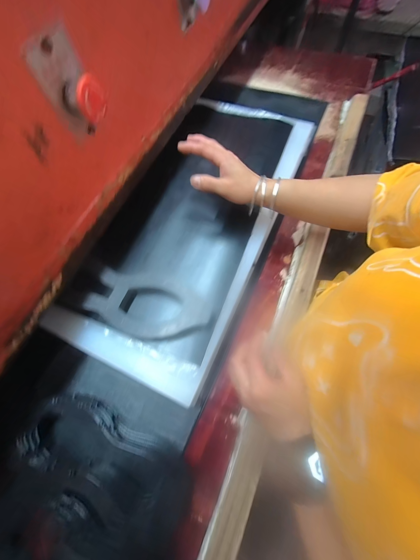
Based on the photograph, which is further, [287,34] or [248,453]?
[287,34]

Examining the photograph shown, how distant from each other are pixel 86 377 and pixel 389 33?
6.959 ft

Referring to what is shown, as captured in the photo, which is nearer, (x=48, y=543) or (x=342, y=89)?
(x=48, y=543)

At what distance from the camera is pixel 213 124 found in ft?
1.763

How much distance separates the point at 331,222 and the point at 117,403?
0.421m

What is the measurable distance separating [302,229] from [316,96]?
17.80 inches

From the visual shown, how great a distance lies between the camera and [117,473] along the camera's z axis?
0.270 m

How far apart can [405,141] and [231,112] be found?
846mm

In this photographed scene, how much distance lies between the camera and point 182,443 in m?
0.300

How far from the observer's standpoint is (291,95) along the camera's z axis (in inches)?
24.29

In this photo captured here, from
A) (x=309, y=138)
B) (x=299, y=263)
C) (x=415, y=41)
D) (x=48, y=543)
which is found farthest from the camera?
(x=415, y=41)

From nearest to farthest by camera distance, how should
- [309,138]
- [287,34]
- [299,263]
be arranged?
[299,263] → [309,138] → [287,34]

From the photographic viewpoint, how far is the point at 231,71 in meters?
0.665

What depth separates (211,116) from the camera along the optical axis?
0.529 m

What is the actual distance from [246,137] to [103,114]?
38.7cm

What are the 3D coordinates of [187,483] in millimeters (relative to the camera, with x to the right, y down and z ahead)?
(-29, 267, 289)

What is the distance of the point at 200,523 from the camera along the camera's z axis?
0.900 ft

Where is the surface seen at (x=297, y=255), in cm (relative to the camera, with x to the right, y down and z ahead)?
(16.4, -4.7, 41.3)

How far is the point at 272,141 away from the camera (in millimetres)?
518

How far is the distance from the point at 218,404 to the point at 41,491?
0.757 ft

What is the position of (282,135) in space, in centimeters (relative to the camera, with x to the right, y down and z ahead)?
(16.5, -32.9, 50.4)

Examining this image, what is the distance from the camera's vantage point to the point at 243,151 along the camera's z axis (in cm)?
55.4
